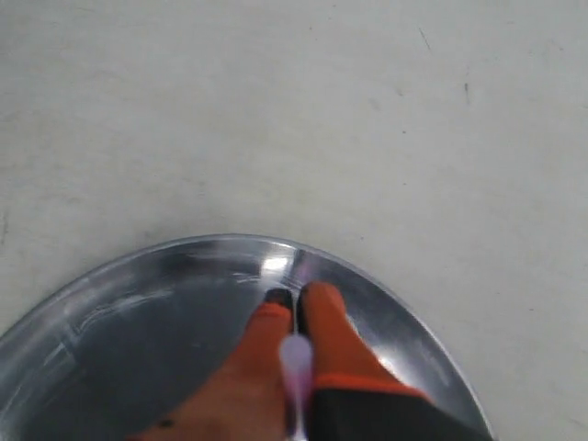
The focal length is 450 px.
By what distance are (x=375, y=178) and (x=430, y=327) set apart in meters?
0.101

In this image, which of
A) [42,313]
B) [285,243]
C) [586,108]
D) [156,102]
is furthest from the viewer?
[586,108]

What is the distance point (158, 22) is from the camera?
0.340m

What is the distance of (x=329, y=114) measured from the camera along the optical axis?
0.328m

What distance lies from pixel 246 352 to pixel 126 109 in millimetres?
252

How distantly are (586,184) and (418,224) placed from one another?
14.5 centimetres

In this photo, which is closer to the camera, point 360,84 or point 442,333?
point 442,333

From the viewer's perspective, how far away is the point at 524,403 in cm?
25.5

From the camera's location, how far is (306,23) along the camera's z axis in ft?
1.210

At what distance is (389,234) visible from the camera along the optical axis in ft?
0.949

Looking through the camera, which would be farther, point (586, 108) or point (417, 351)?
point (586, 108)

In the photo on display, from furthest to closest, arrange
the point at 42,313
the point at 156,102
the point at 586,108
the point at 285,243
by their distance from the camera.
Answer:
1. the point at 586,108
2. the point at 156,102
3. the point at 285,243
4. the point at 42,313

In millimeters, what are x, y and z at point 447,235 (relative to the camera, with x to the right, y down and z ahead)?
(101, 24, 297)

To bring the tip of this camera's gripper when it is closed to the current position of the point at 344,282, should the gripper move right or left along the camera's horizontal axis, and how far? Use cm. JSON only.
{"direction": "right", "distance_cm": 2.7}

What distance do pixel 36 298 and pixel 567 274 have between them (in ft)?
1.040

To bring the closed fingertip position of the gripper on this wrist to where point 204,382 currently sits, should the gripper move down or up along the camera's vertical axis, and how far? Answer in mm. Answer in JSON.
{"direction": "down", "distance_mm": 57}

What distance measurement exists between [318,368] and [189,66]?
28.8 centimetres

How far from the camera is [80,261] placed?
0.246 metres

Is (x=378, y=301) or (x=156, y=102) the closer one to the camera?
(x=378, y=301)

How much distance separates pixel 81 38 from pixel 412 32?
10.22 inches

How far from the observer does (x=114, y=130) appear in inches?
11.40

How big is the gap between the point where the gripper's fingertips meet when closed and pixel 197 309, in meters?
0.134

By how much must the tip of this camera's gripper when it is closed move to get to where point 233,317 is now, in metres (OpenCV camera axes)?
(-0.033, 0.030, 0.123)

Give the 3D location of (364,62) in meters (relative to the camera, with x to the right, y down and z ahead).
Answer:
(0.057, -0.108, 0.359)

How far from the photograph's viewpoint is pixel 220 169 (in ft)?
0.950

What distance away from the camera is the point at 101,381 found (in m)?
0.217

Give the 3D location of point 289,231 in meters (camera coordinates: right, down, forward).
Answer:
(-0.002, 0.020, 0.277)
